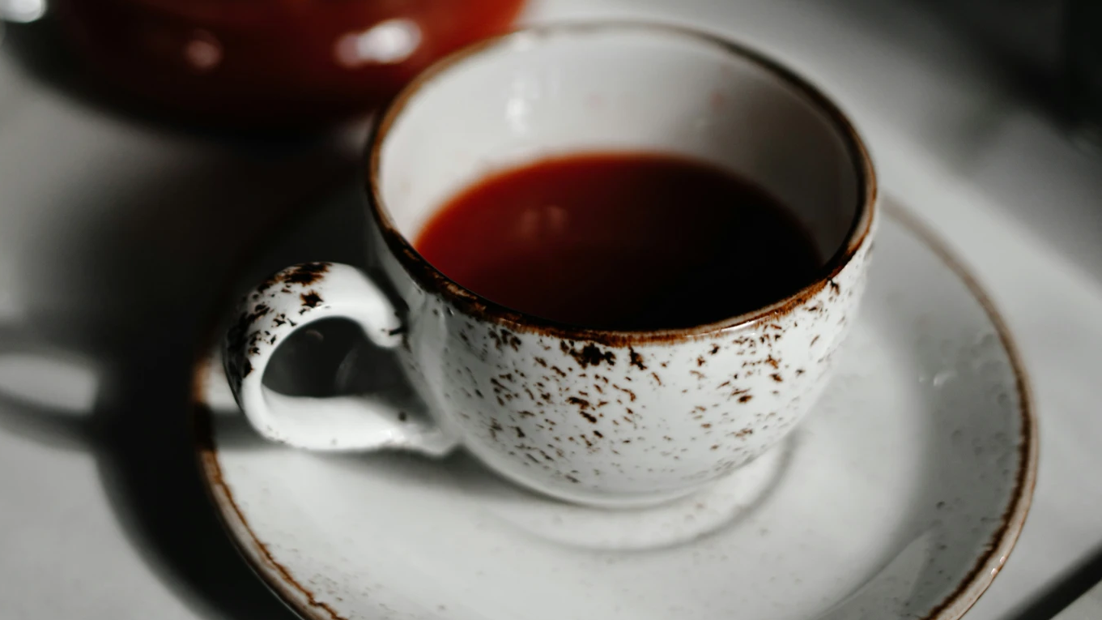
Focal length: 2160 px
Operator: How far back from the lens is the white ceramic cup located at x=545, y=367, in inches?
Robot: about 13.6 inches
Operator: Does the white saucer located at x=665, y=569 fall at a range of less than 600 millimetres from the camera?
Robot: yes
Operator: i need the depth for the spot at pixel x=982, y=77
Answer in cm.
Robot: about 49.8 centimetres
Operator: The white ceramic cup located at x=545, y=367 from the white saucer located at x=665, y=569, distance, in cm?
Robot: about 5.0 centimetres
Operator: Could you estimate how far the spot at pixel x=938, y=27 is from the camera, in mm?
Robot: about 516 millimetres
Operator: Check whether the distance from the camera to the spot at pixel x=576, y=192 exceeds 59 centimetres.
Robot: no
